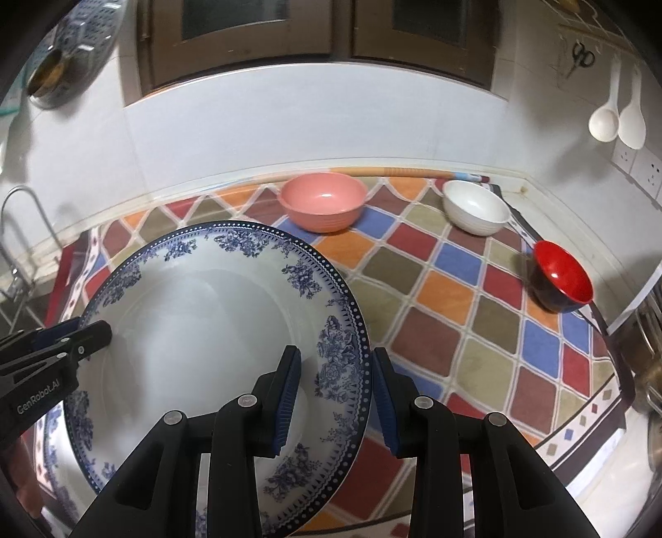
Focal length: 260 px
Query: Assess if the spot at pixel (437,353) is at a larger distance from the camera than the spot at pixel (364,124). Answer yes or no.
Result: no
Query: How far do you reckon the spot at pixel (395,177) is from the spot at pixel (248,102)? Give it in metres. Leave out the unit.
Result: 0.287
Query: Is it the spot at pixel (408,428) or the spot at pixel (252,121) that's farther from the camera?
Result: spot at pixel (252,121)
